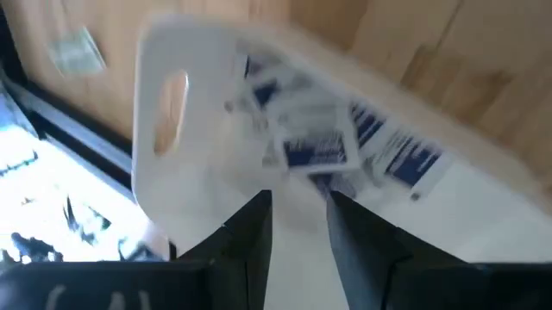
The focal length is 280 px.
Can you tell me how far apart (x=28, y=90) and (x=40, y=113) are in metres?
0.029

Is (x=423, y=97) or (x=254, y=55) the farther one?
(x=254, y=55)

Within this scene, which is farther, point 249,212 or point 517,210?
point 517,210

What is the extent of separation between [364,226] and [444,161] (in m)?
0.107

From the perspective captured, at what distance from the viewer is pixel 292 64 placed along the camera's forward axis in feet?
0.558

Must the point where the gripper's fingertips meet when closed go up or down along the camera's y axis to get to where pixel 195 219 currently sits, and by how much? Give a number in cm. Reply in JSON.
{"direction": "down", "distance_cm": 2.6}

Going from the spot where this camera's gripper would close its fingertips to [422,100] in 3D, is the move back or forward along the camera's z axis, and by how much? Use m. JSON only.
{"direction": "forward", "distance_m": 0.037}

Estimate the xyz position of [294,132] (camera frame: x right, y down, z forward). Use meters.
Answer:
(0.011, -0.018, 0.192)

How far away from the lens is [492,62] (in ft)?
0.414

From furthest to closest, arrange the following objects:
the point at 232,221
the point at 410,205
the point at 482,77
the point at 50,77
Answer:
1. the point at 50,77
2. the point at 410,205
3. the point at 482,77
4. the point at 232,221

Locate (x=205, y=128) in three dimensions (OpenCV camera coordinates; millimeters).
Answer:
(-57, -23, 221)

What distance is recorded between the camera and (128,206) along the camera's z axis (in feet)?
1.137

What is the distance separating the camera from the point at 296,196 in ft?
0.699

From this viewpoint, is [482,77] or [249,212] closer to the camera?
[249,212]

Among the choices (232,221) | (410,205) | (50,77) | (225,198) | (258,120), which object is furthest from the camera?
(50,77)

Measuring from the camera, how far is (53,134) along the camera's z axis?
13.86 inches

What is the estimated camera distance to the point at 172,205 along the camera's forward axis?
0.668 ft

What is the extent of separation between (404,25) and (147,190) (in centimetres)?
18.5

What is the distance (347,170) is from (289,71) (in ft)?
0.244

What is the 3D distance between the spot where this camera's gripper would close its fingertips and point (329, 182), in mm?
90

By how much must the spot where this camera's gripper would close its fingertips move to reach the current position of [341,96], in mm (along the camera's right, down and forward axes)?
(27, -56, 56)

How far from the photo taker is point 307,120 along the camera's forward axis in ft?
0.601

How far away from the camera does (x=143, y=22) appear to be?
0.704 feet

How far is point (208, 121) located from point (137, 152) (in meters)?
0.063

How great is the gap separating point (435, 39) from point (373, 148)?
0.066 metres

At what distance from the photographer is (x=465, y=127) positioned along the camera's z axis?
0.143m

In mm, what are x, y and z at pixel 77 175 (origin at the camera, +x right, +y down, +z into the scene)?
(-269, 23, 370)
